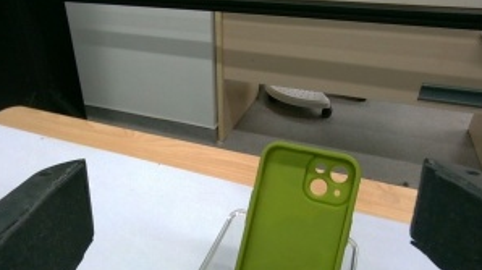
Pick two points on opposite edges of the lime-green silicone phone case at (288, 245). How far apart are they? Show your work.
Real span ≈ 7.3 cm
Edge pixels: (244, 236), (341, 257)
Span in pixels = sqrt((341 - 244)^2 + (257 - 236)^2) = 99 px
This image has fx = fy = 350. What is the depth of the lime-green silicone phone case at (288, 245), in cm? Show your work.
Distance = focal length * real span / span in pixels = 350 * 7.3 / 99 = 25.8 cm
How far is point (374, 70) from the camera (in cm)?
128.8
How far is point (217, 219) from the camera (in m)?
0.386
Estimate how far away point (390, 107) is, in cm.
202.9
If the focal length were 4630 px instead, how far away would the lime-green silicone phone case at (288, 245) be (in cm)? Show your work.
Distance = focal length * real span / span in pixels = 4630 * 7.3 / 99 = 341.4 cm
